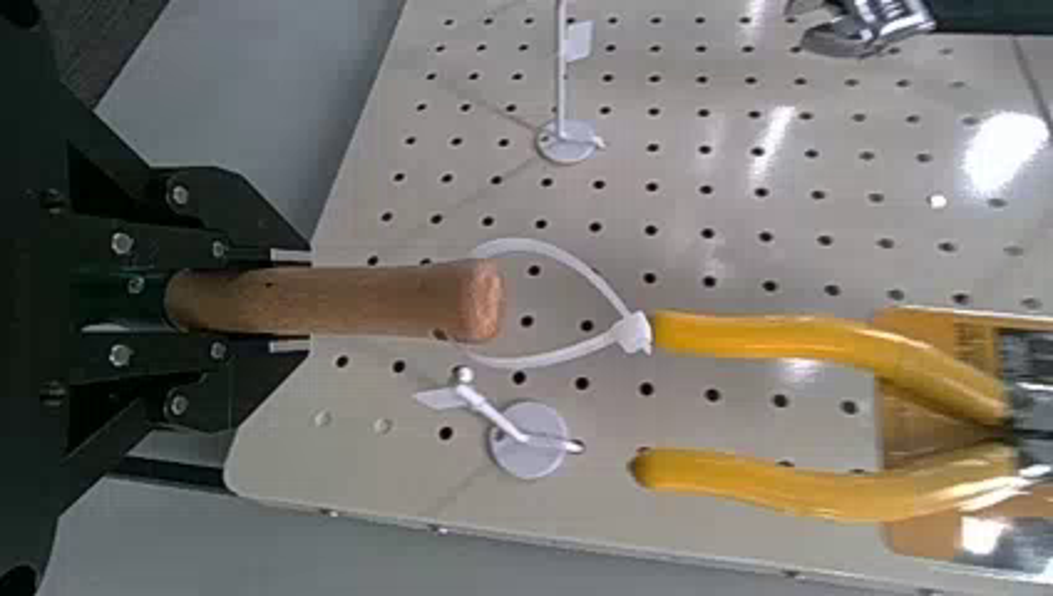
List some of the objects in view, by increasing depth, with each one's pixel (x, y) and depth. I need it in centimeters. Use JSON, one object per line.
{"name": "yellow-handled pliers", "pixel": [935, 381], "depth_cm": 14.5}
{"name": "white pegboard", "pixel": [741, 170], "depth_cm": 29.4}

